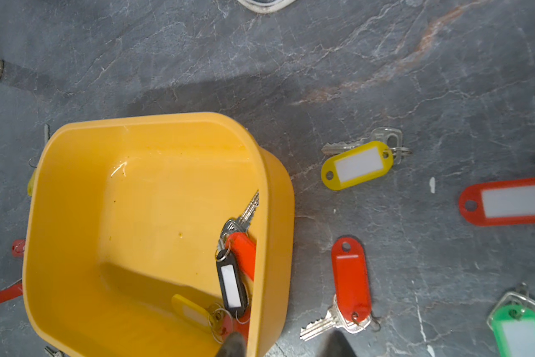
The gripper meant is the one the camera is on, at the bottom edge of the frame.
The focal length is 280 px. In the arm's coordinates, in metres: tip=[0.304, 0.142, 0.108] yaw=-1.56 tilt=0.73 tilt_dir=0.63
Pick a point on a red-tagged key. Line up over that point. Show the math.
Red-tagged key: at (350, 272)
Going straight down, the gripper lands at: (356, 278)
Error right in the picture ≈ -0.003 m
Error up in the picture ≈ 0.003 m
Picture right, in the arm's axes = (cos(yaw), sin(yaw)) = (cos(-1.56), sin(-1.56)) = (0.011, -1.000)
Picture up, in the arm's axes = (-sin(yaw), cos(yaw)) = (1.000, 0.011)
Move = error right × picture right + error up × picture up = -0.003 × (0.011, -1.000) + 0.003 × (1.000, 0.011) = (0.003, 0.003) m
Goal = tip + move = (0.304, 0.142) + (0.003, 0.003) = (0.307, 0.145) m
Length of the move = √(0.003² + 0.003²) = 0.004 m
Lined up to begin with (within 0.02 m)? 0.004 < 0.02, so yes
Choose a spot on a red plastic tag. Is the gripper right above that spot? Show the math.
Red plastic tag: at (506, 202)
Going straight down, the gripper lands at: (356, 278)
Error right in the picture ≈ 0.081 m
Error up in the picture ≈ 0.045 m
Picture right, in the arm's axes = (cos(yaw), sin(yaw)) = (cos(-1.56), sin(-1.56)) = (0.011, -1.000)
Picture up, in the arm's axes = (-sin(yaw), cos(yaw)) = (1.000, 0.011)
Move = error right × picture right + error up × picture up = 0.081 × (0.011, -1.000) + 0.045 × (1.000, 0.011) = (0.046, -0.081) m
Goal = tip + move = (0.304, 0.142) + (0.046, -0.081) = (0.350, 0.061) m
Length of the move = √(0.046² + (-0.081)²) = 0.093 m
Lined up (within 0.02 m)? 0.093 ≥ 0.02, so no
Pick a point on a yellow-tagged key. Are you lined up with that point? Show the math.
Yellow-tagged key: at (364, 164)
Going straight down, the gripper lands at: (356, 278)
Error right in the picture ≈ 0.007 m
Error up in the picture ≈ 0.069 m
Picture right, in the arm's axes = (cos(yaw), sin(yaw)) = (cos(-1.56), sin(-1.56)) = (0.011, -1.000)
Picture up, in the arm's axes = (-sin(yaw), cos(yaw)) = (1.000, 0.011)
Move = error right × picture right + error up × picture up = 0.007 × (0.011, -1.000) + 0.069 × (1.000, 0.011) = (0.069, -0.006) m
Goal = tip + move = (0.304, 0.142) + (0.069, -0.006) = (0.373, 0.136) m
Length of the move = √(0.069² + (-0.006)²) = 0.069 m
Lined up (within 0.02 m)? 0.069 ≥ 0.02, so no
